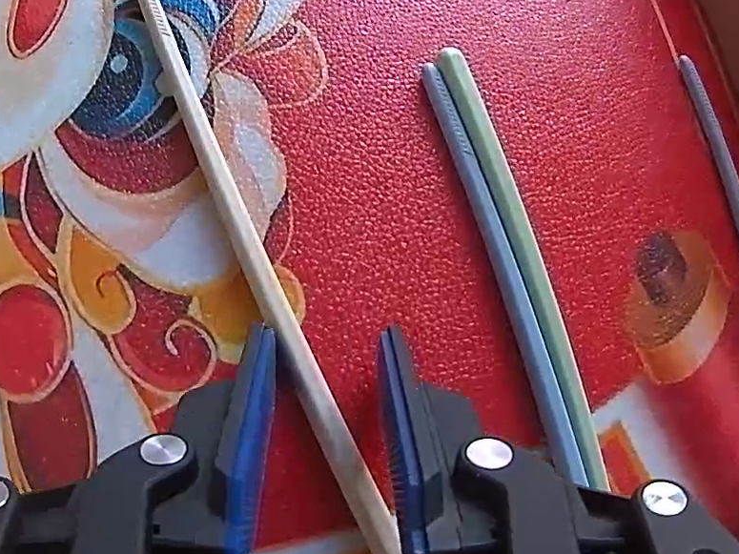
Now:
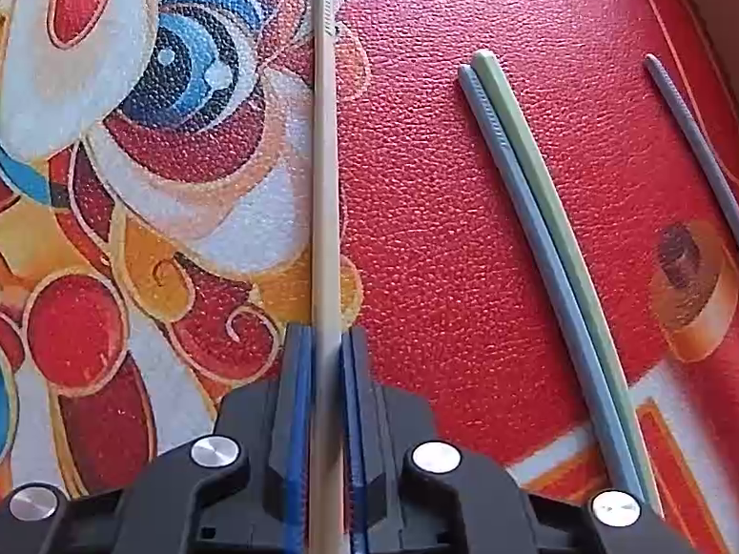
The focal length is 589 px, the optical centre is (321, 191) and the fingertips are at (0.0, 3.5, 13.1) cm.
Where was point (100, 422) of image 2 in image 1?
[45, 428]
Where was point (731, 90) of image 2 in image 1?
[732, 85]
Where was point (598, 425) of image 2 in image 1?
[554, 450]
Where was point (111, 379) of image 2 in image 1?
[55, 387]
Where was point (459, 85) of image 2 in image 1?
[422, 86]
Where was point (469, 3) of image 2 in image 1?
out of view
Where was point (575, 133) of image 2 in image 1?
[550, 135]
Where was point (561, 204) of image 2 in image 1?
[526, 214]
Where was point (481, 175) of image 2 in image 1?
[440, 183]
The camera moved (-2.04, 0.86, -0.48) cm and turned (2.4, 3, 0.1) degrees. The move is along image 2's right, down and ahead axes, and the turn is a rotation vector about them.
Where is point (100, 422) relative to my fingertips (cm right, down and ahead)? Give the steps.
Match in image 1: (45, 428)
Lens distortion: too large to triangulate
Depth by eye: about 11.5 cm
Right of the camera: about -4.8 cm
Down from the camera: about 5.0 cm
From the fingertips = (right, down, depth) - fingertips = (-4.8, 5.0, 11.5) - (0.0, 3.5, 13.1) = (-4.8, 1.5, -1.6) cm
If I closed now, would that point be between the fingertips? maybe
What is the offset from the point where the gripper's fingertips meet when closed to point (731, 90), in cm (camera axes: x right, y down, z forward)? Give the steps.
Match in image 1: (732, 85)
Lens distortion: too large to triangulate
Depth by eye: about 19.6 cm
Right of the camera: about 16.8 cm
Down from the camera: about -4.2 cm
From the fingertips = (right, down, depth) - fingertips = (16.8, -4.2, 19.6) - (0.0, 3.5, 13.1) = (16.8, -7.7, 6.5) cm
If I closed now, would that point be between the fingertips? no
